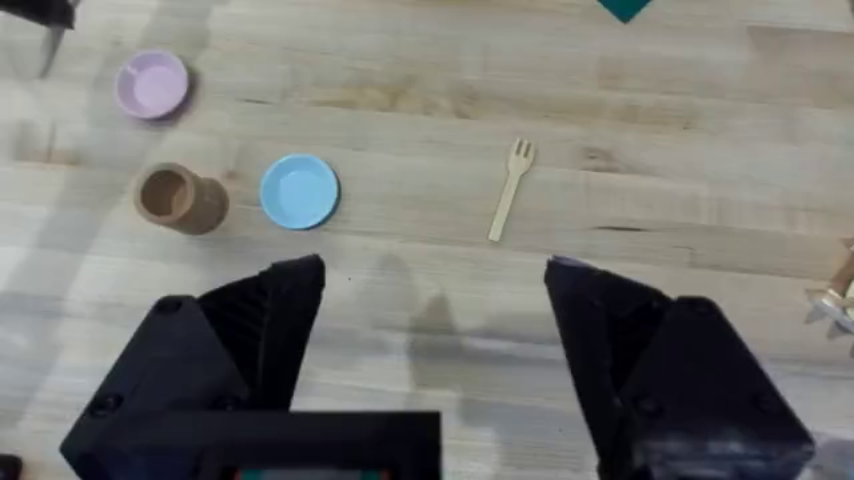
Question: Planning a pinch grasp: is the light-blue plate at column 300, row 191 narrower than the 3.5 centimetres finger gap? Return a boolean.
Answer: false

Question: What width must the gripper clear to close on the pink plate at column 152, row 79? (Unit: centimeters)
Answer: 7.7 centimetres

Question: How wide is the brown container, so I know how far to open the claw? (Unit: centimeters)
Answer: 5.4 centimetres

Question: In the actual world, the brown container at column 179, row 199 is how far from the pink plate at column 152, row 79? (Unit: centimeters)
Answer: 15.0 centimetres

